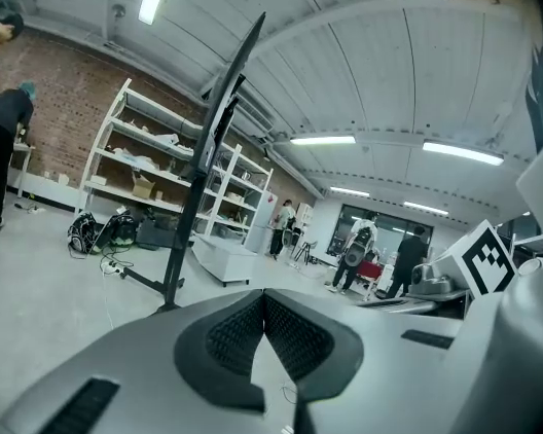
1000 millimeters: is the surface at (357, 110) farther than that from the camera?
yes
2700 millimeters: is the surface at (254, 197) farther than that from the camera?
yes
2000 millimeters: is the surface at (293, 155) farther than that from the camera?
yes
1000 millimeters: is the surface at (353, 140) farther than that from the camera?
yes
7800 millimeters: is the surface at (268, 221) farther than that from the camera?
no
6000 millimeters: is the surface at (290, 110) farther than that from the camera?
no
